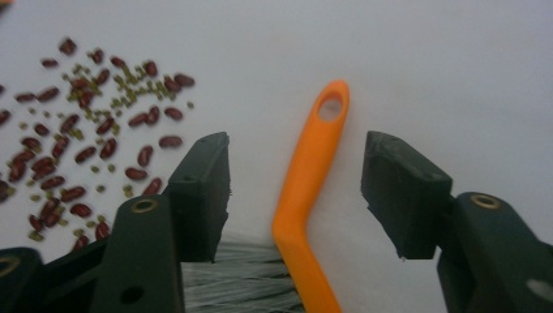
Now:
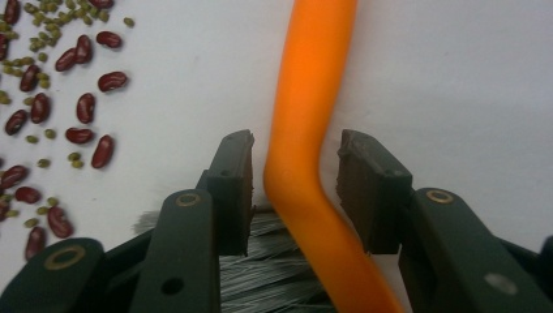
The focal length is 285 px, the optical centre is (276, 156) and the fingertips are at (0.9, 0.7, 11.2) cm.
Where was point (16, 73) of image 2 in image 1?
[93, 119]
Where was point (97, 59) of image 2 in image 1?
[160, 123]
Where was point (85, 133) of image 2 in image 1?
[141, 173]
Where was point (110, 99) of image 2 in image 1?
[165, 153]
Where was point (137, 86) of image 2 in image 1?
[188, 148]
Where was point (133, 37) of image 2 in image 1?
[191, 115]
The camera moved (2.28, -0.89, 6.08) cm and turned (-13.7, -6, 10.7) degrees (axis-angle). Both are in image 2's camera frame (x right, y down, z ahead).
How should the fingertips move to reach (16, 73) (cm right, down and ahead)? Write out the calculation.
Same point in image 1: (93, 119)
Lens distortion: small
Corrected for the turn = (93, 119) rotated by (13.7, 6, -10.7) degrees = (116, 84)
Parallax in x = 116 - 16 = 100 px
Pixels from centre = 116 - 276 = -160 px
Depth = (focal length × move right - pixels from centre × move ahead) / parallax = (285 × 2.28 - (-160) × 6.08) / 100 = (649.8 - (-972.8)) / 100 = 1622.6 / 100 = 16.2 cm
Right of the camera = (x - centre x) × depth / focal length = (16 - 276) × 16.2 / 285 = -14.8 cm
Down from the camera = (y - centre y) × depth / focal length = (73 - 156) × 16.2 / 285 = -4.7 cm
Offset = (right, down, depth) - fingertips = (-14.8, -4.7, 16.2) - (0.9, 0.7, 11.2) = (-15.7, -5.4, 5.0) cm
Is that point where the fingertips would close? no
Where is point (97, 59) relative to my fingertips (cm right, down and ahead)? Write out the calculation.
Same point in image 1: (160, 123)
Lens distortion: small
Corrected for the turn = (160, 123) rotated by (13.7, 6, -10.7) degrees = (178, 74)
Parallax in x = 178 - 97 = 81 px
Pixels from centre = 178 - 276 = -98 px
Depth = (focal length × move right - pixels from centre × move ahead) / parallax = (285 × 2.28 - (-98) × 6.08) / 81 = (649.8 - (-595.84)) / 81 = 1245.64 / 81 = 15.4 cm
Right of the camera = (x - centre x) × depth / focal length = (97 - 276) × 15.4 / 285 = -9.7 cm
Down from the camera = (y - centre y) × depth / focal length = (59 - 156) × 15.4 / 285 = -5.2 cm
Offset = (right, down, depth) - fingertips = (-9.7, -5.2, 15.4) - (0.9, 0.7, 11.2) = (-10.6, -5.9, 4.2) cm
Is that point where the fingertips would close? no
